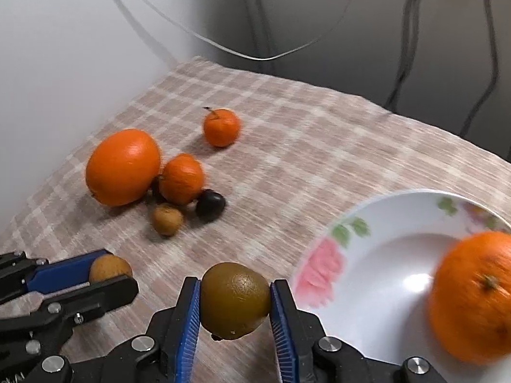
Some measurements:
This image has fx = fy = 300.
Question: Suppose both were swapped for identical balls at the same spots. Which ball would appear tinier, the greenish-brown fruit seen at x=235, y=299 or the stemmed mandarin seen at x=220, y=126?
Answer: the stemmed mandarin

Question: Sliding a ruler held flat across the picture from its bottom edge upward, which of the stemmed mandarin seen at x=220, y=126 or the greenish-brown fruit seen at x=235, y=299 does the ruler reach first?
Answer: the greenish-brown fruit

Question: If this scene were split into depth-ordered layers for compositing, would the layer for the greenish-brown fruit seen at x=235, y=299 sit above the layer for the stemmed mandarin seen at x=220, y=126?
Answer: yes

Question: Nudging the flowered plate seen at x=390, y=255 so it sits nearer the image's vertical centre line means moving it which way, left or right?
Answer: left

